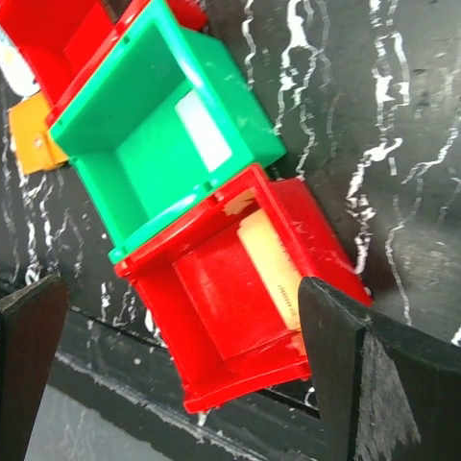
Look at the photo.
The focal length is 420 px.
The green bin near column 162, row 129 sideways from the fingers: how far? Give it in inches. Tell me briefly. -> Looks like 0.9 inches left.
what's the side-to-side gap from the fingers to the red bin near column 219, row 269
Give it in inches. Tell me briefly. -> Probably 1.0 inches right.
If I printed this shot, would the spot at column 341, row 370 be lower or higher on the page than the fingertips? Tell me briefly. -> The spot at column 341, row 370 is lower in the shot.
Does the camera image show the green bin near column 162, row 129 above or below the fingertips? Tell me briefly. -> In the camera image, the green bin near column 162, row 129 is above the fingertips.
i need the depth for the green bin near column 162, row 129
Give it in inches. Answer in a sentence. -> It's roughly 14.2 inches from the lens.
